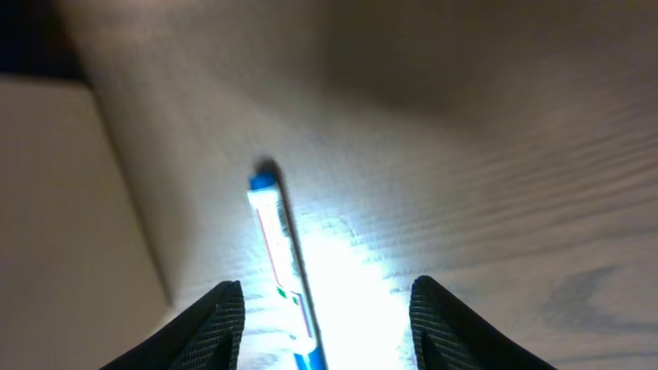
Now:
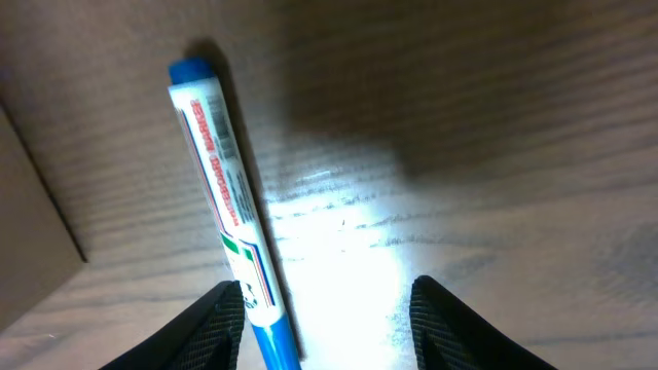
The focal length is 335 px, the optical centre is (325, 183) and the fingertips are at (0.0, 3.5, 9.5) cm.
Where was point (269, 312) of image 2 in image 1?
[308, 344]
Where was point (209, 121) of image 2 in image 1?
[275, 215]
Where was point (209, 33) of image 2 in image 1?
[271, 155]
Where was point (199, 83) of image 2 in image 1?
[267, 189]
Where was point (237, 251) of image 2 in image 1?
[287, 298]
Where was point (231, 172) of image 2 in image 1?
[286, 246]
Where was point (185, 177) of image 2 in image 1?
[252, 247]
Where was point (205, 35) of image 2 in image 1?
[267, 154]
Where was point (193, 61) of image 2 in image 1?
[263, 175]
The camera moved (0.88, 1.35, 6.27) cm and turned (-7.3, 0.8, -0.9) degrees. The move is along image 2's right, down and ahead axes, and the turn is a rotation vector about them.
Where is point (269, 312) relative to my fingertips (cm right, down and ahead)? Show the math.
Same point in image 1: (308, 344)
Lens distortion: small
Without the rotation = (308, 344) rotated by (7.3, -0.8, 0.9) degrees = (302, 294)
Parallax in x = 302 - 269 = 33 px
Pixels from centre = 302 - 325 = -23 px
Depth = (focal length · move right - pixels from centre · move ahead) / parallax = (335 · 0.88 - (-23) · 6.27) / 33 = (294.8 - (-144.21)) / 33 = 439.01 / 33 = 13.3 cm
Right of the camera = (x - centre x) · depth / focal length = (269 - 325) · 13.3 / 335 = -2.2 cm
Down from the camera = (y - centre y) · depth / focal length = (312 - 183) · 13.3 / 335 = 5.1 cm
From the fingertips = (right, down, depth) - fingertips = (-2.2, 5.1, 13.3) - (0.0, 3.5, 9.5) = (-2.2, 1.6, 3.8) cm
Would closing now pinch that exact spot? no
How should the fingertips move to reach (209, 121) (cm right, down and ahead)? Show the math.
Same point in image 1: (275, 215)
Lens distortion: small
Without the rotation = (275, 215) rotated by (7.3, -0.8, 0.9) degrees = (270, 171)
Parallax in x = 270 - 209 = 61 px
Pixels from centre = 270 - 325 = -55 px
Depth = (focal length · move right - pixels from centre · move ahead) / parallax = (335 · 0.88 - (-55) · 6.27) / 61 = (294.8 - (-344.85)) / 61 = 639.65 / 61 = 10.5 cm
Right of the camera = (x - centre x) · depth / focal length = (209 - 325) · 10.5 / 335 = -3.6 cm
Down from the camera = (y - centre y) · depth / focal length = (121 - 183) · 10.5 / 335 = -1.9 cm
From the fingertips = (right, down, depth) - fingertips = (-3.6, -1.9, 10.5) - (0.0, 3.5, 9.5) = (-3.6, -5.4, 1.0) cm
Would closing now pinch that exact spot? no
